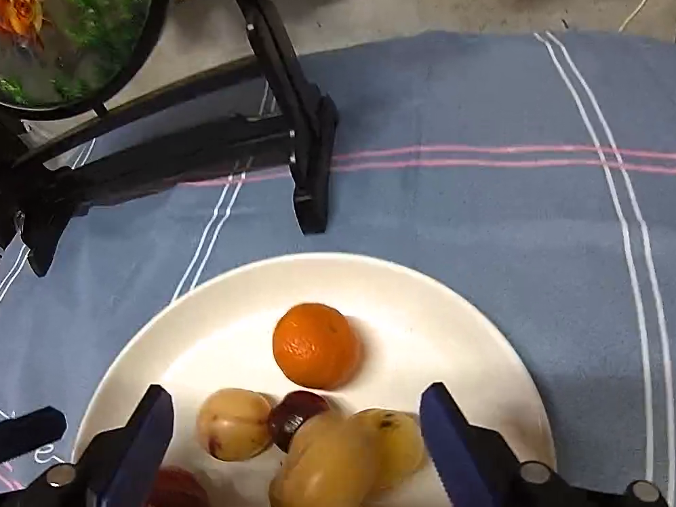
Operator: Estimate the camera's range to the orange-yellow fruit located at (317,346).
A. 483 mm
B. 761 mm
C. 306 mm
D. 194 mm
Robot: D.
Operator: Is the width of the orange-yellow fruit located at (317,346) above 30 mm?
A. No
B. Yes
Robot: B.
